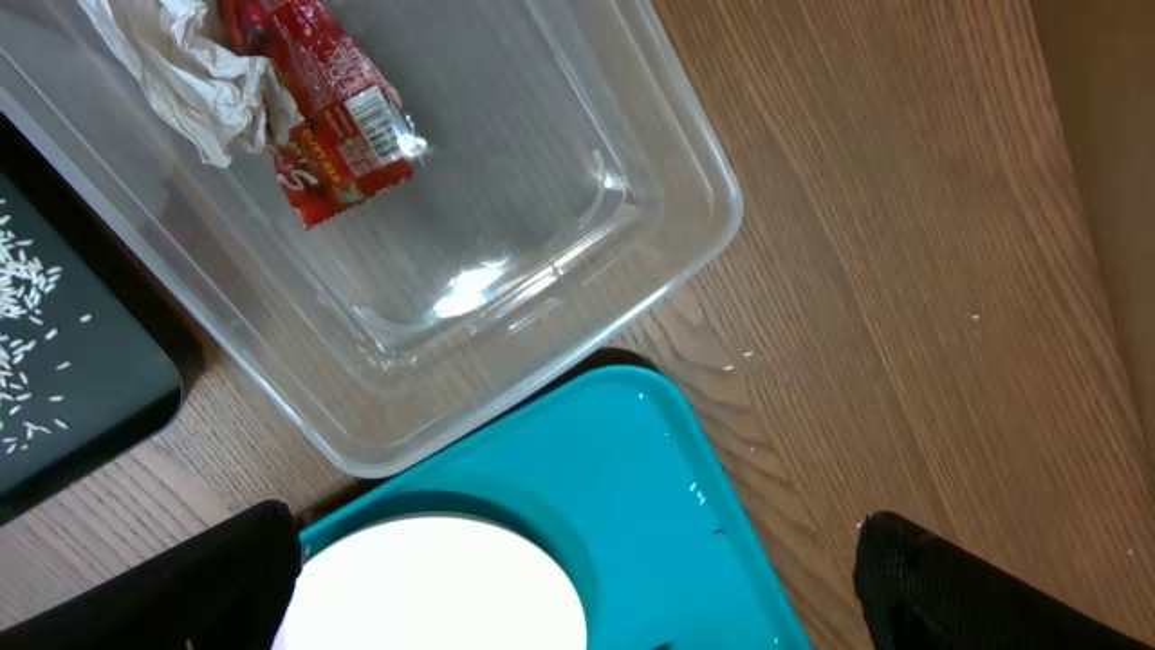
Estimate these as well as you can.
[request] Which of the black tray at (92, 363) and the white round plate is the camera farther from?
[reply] The white round plate.
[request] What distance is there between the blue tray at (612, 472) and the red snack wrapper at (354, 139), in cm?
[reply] Around 23.2 centimetres.
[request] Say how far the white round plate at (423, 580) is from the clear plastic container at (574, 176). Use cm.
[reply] Around 24.6 centimetres.
